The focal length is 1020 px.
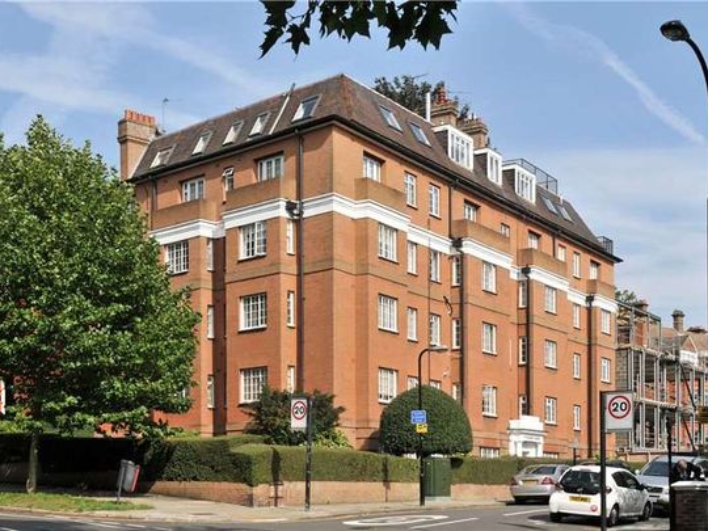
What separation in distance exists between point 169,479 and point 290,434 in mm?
5086

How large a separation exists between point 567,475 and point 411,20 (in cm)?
2146

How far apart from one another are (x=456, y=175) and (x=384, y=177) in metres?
5.48

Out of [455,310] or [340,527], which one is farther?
[455,310]

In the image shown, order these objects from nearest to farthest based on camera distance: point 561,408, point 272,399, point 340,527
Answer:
point 340,527 < point 272,399 < point 561,408

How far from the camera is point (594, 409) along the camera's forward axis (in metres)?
59.7

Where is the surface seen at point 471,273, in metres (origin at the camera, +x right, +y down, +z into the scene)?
(5.47, 0.37, 47.81)

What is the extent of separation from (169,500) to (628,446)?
134ft

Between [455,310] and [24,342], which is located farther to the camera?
[455,310]

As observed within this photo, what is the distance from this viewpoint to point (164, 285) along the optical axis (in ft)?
108

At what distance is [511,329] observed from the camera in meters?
53.5

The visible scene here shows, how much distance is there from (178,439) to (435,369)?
47.4ft

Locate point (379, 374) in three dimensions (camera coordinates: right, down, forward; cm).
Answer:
(104, 441, 4155)

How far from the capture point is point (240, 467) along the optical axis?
3111 cm

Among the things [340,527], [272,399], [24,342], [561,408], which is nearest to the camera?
[340,527]

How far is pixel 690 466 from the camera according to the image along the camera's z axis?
94.5 ft

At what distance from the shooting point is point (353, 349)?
4075 centimetres

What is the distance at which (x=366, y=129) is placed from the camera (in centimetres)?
4233

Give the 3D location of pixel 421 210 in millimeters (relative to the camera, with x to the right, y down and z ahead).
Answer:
(3036, -2477, 46115)

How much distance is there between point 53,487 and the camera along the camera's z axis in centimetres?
3569

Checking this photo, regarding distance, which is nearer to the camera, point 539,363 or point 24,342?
point 24,342

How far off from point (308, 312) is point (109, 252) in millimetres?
11927

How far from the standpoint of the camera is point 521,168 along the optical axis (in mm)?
57118
